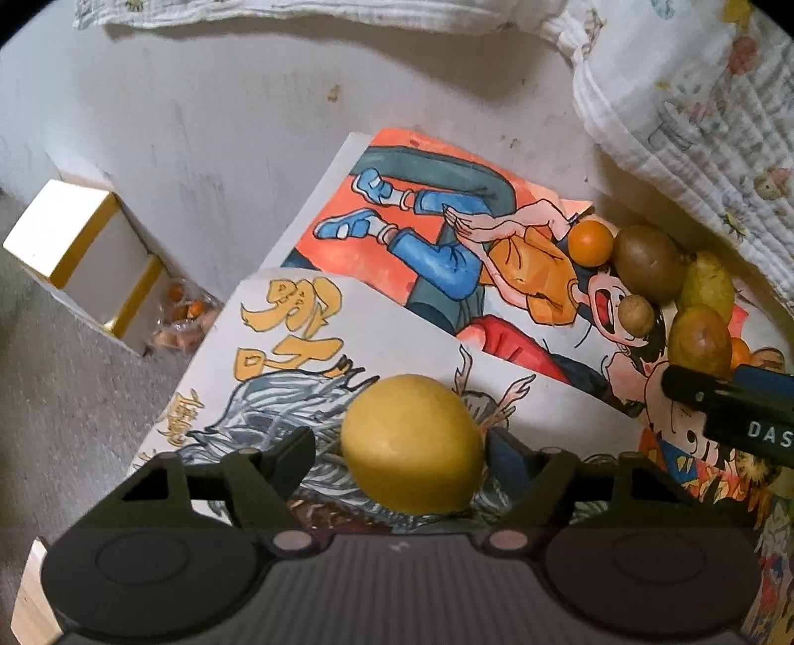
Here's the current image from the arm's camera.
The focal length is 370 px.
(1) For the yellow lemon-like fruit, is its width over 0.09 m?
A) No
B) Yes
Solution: A
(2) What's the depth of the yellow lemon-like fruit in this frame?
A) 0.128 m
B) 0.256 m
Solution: A
